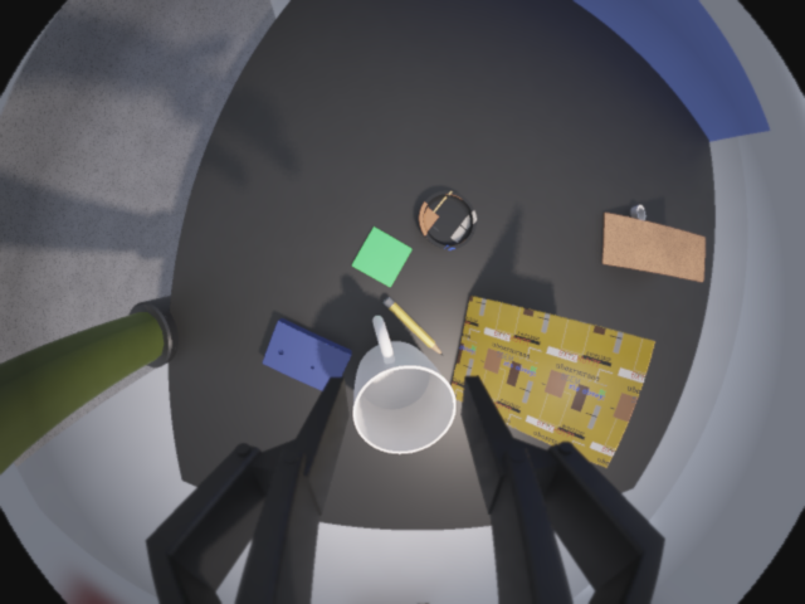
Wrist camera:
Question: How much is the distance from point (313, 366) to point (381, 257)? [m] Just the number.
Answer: 0.15

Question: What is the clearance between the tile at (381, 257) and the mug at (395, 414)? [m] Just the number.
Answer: 0.04

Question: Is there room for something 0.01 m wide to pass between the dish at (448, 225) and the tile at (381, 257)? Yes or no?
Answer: Yes

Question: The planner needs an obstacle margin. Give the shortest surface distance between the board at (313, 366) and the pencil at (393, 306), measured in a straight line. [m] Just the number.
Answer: 0.07

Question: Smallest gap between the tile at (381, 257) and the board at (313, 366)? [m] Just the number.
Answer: 0.09

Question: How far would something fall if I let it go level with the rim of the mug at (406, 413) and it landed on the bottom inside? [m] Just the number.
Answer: 0.08

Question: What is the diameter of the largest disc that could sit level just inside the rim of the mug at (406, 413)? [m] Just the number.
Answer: 0.09

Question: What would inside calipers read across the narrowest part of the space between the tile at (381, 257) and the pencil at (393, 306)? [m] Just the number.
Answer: 0.01

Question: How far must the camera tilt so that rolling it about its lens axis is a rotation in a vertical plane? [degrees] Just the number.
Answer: 78

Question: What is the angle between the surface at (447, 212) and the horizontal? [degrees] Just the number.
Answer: 0

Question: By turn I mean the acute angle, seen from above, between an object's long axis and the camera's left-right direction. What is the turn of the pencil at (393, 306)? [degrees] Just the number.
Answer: 46

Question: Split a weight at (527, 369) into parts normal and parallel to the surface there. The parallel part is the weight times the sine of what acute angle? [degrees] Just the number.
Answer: 57

